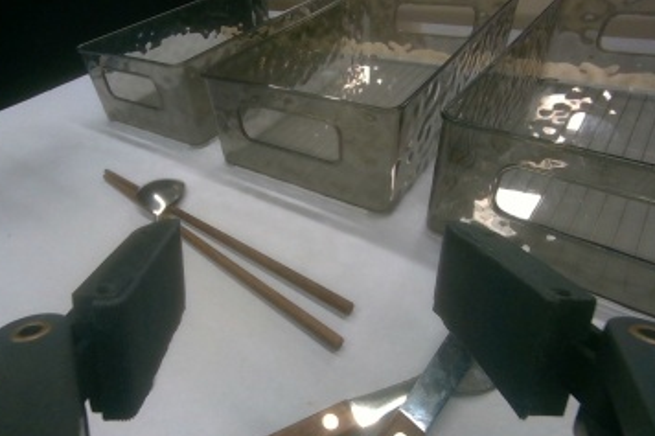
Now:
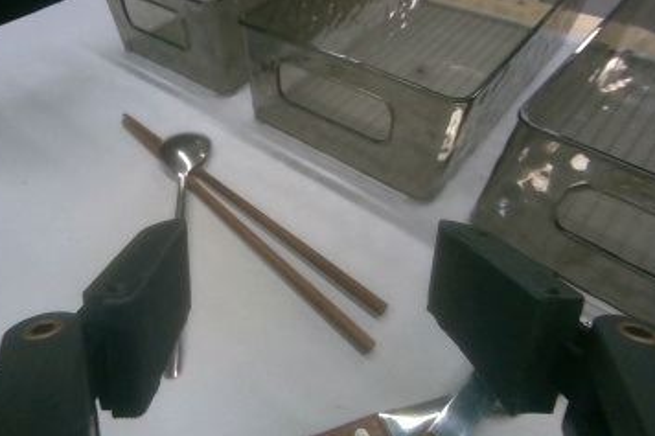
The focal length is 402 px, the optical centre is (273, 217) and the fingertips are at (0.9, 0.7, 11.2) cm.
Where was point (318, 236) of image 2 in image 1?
[286, 252]
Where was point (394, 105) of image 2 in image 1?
[340, 125]
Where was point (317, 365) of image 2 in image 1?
[288, 366]
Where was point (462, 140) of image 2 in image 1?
[406, 151]
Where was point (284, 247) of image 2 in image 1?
[253, 265]
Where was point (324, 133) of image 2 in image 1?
[289, 166]
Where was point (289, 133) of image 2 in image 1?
[257, 170]
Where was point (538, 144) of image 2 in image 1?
[462, 136]
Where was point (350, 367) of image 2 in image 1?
[320, 365]
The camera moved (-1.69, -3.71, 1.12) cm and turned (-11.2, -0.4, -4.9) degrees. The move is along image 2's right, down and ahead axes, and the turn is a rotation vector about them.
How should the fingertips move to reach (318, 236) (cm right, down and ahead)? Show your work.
Same point in image 1: (286, 252)
Lens distortion: small
Without the rotation = (286, 252) rotated by (11.2, 0.4, 4.9) degrees = (289, 174)
Disparity in y = 174 - 236 = -62 px
Pixels from centre = 174 - 217 = -43 px
Depth = (focal length * move down - pixels from centre * move ahead) / disparity = (402 * (-3.71) - (-43) * 1.12) / (-62) = (-1491.42 - (-48.16)) / (-62) = -1443.26 / (-62) = 23.3 cm
Right of the camera = (x - centre x) * depth / focal length = (318 - 273) * 23.3 / 402 = 2.6 cm
Down from the camera = (y - centre y) * depth / focal length = (236 - 217) * 23.3 / 402 = 1.1 cm
Offset = (right, down, depth) - fingertips = (2.6, 1.1, 23.3) - (0.9, 0.7, 11.2) = (1.7, 0.4, 12.1) cm
Between the fingers? no
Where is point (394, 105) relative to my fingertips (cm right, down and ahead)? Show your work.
Same point in image 1: (340, 125)
Lens distortion: small
Without the rotation = (340, 125) rotated by (11.2, 0.4, 4.9) degrees = (359, 44)
Disparity in y = 44 - 105 = -61 px
Pixels from centre = 44 - 217 = -173 px
Depth = (focal length * move down - pixels from centre * move ahead) / disparity = (402 * (-3.71) - (-173) * 1.12) / (-61) = (-1491.42 - (-193.76)) / (-61) = -1297.66 / (-61) = 21.3 cm
Right of the camera = (x - centre x) * depth / focal length = (394 - 273) * 21.3 / 402 = 6.4 cm
Down from the camera = (y - centre y) * depth / focal length = (105 - 217) * 21.3 / 402 = -5.9 cm
Offset = (right, down, depth) - fingertips = (6.4, -5.9, 21.3) - (0.9, 0.7, 11.2) = (5.5, -6.6, 10.1) cm
Between the fingers? no
